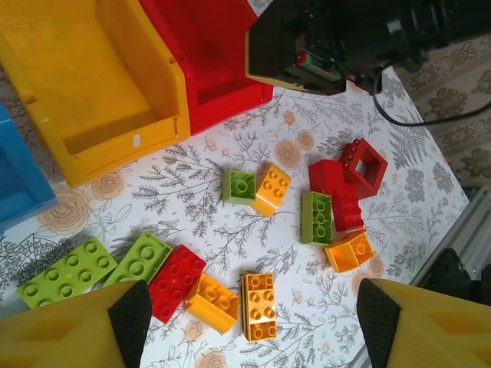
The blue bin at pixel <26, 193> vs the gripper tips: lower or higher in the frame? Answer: In the frame, the blue bin at pixel <26, 193> appears higher than the gripper tips.
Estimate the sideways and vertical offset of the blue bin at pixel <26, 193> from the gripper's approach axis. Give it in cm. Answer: In the tool frame, pointing the fingers straight at the blue bin at pixel <26, 193> calls for a shift of 15.4 centimetres to the left and 2.2 centimetres down.
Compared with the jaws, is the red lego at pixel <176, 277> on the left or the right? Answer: Left, I think.
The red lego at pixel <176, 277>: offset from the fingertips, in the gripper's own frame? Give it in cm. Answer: Move 6.7 centimetres to the left, 12.2 centimetres down and 13.6 centimetres forward.
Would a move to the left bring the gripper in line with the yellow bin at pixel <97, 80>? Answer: yes
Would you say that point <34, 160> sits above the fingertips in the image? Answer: Yes.
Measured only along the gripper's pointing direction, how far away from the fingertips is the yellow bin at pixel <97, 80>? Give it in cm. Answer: Close to 24.8 centimetres.
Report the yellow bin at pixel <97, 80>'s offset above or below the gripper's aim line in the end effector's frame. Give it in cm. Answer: Go 3.6 centimetres up.
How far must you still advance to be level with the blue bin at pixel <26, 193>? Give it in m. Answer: Around 0.109 metres to go.
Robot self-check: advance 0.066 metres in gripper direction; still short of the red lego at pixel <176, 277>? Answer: yes
